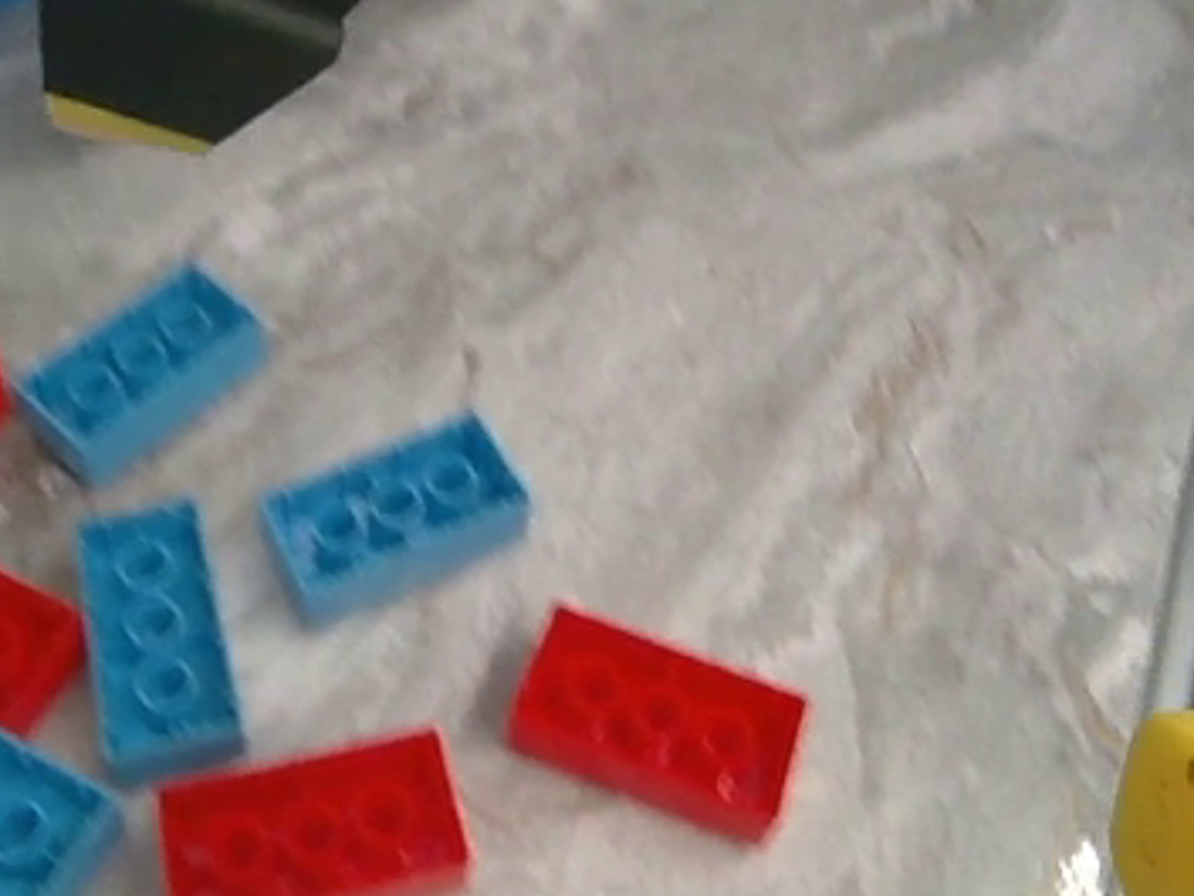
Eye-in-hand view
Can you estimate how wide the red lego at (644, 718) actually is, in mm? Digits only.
35

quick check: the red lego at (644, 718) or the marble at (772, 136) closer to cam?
red lego

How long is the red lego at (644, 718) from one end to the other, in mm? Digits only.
63

